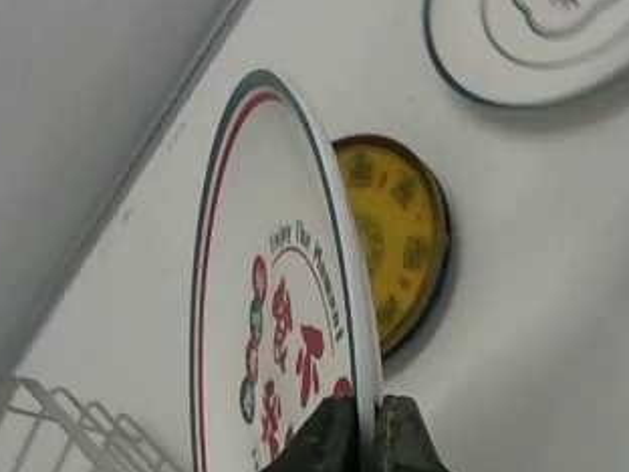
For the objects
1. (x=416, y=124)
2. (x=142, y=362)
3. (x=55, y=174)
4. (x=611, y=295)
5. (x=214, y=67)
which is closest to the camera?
(x=611, y=295)

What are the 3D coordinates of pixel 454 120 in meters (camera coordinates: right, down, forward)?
(0.086, -0.072, 0.492)

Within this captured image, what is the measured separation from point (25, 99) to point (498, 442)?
1.629 ft

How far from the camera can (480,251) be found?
44.9 cm

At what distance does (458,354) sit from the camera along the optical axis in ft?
1.43

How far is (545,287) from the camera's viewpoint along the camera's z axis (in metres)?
0.42

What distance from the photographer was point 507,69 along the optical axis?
0.48 meters

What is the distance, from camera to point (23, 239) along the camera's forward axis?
0.76 m

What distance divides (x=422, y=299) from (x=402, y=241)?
0.05m

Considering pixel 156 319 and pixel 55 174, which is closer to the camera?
pixel 156 319

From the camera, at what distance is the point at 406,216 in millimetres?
472

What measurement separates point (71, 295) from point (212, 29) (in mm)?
260

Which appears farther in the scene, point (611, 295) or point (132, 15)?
point (132, 15)

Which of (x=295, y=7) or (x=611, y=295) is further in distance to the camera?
(x=295, y=7)

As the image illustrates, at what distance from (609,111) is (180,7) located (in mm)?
417

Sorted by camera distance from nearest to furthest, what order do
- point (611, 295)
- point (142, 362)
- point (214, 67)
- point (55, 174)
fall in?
point (611, 295), point (142, 362), point (214, 67), point (55, 174)

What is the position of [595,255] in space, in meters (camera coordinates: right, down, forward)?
(0.146, 0.009, 0.403)

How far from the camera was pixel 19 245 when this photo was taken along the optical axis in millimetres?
755

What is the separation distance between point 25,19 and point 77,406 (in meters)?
0.31

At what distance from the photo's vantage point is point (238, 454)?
240 mm

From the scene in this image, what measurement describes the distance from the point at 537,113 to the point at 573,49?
42 millimetres

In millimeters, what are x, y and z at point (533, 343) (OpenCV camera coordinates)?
(115, 56, 409)

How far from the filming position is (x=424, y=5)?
0.52 metres
